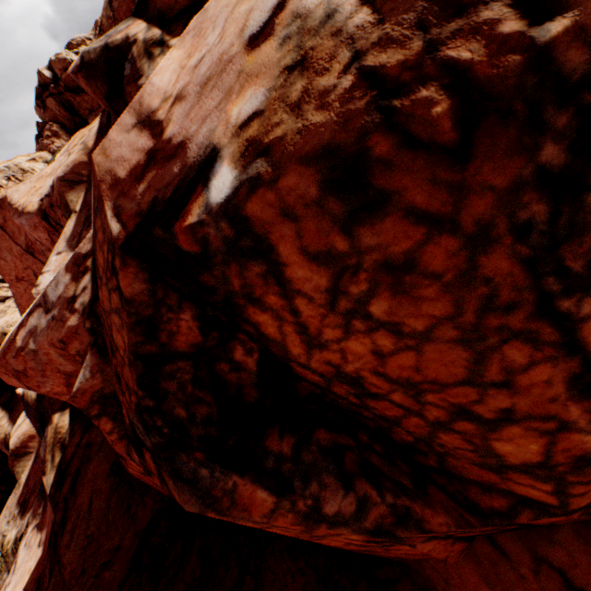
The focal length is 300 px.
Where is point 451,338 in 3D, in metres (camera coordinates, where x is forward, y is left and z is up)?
(2.58, -1.36, -0.37)

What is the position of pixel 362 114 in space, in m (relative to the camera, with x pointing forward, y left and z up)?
(2.06, -0.47, 1.26)

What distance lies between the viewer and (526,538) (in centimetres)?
425

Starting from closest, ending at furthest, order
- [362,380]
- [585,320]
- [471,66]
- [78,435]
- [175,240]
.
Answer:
[471,66] < [585,320] < [175,240] < [362,380] < [78,435]

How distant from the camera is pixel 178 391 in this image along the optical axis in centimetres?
434

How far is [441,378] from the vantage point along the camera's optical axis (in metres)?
2.93

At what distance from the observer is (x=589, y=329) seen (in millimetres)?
2342

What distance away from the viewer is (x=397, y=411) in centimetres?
377

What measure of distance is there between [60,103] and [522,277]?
78.9m

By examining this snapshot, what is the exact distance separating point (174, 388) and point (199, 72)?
4.18 metres

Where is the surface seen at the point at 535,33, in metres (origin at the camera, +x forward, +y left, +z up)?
(1.78, -1.45, 1.58)

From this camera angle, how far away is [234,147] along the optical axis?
9.12 feet

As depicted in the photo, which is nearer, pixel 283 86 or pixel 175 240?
pixel 283 86

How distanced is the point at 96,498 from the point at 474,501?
40.2 feet

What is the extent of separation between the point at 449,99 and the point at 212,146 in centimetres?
214

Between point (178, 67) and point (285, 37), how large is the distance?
1.94 metres

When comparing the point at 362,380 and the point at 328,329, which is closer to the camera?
the point at 328,329

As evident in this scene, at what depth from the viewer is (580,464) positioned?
3002mm

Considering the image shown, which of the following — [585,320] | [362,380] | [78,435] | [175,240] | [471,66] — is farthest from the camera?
[78,435]

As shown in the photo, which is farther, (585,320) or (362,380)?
(362,380)

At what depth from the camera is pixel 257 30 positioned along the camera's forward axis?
3102 millimetres

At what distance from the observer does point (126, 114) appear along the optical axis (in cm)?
411

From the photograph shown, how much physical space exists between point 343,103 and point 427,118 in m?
0.64
